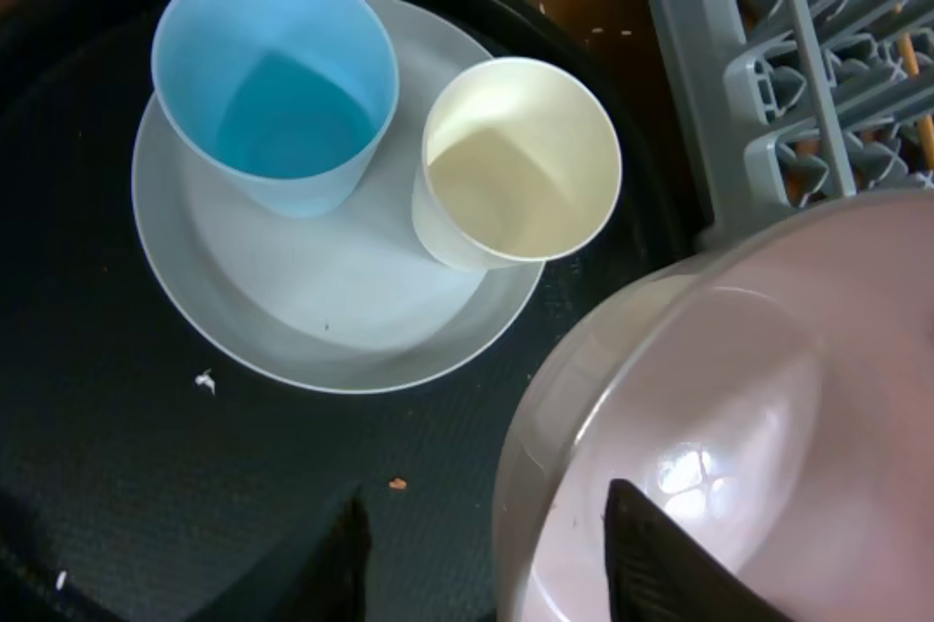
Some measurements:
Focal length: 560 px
[request] How far is the round black tray @ column 127, row 481 laterally from where the fingertips are in m?
[reply] left 0.154 metres
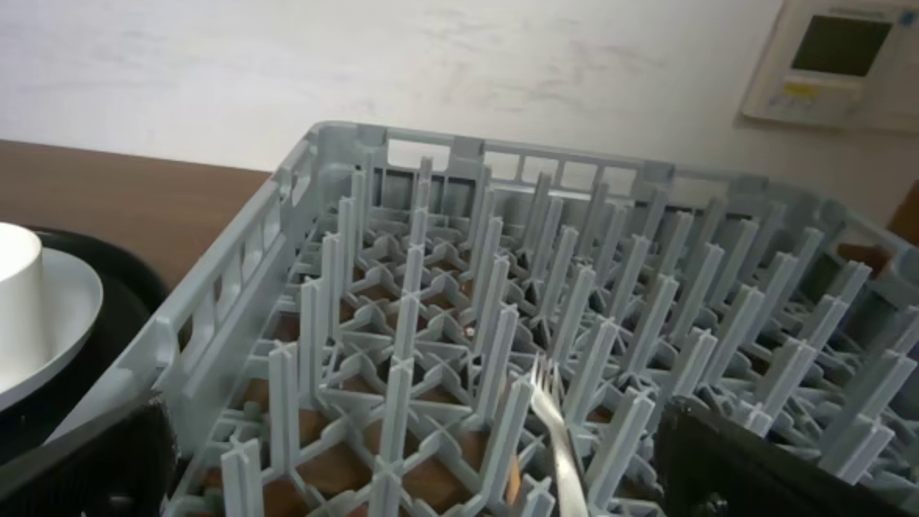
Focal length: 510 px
[request] How far is the fork @ column 546, row 400 laterally from where the fingertips are in m?
[reply] right 0.078 metres
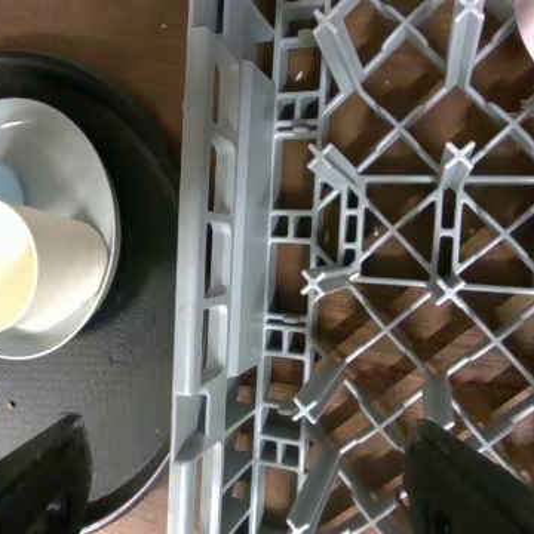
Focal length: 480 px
[request] How far is the plate @ column 15, row 132 laterally from where the fingertips are in m?
[reply] left 0.175 metres
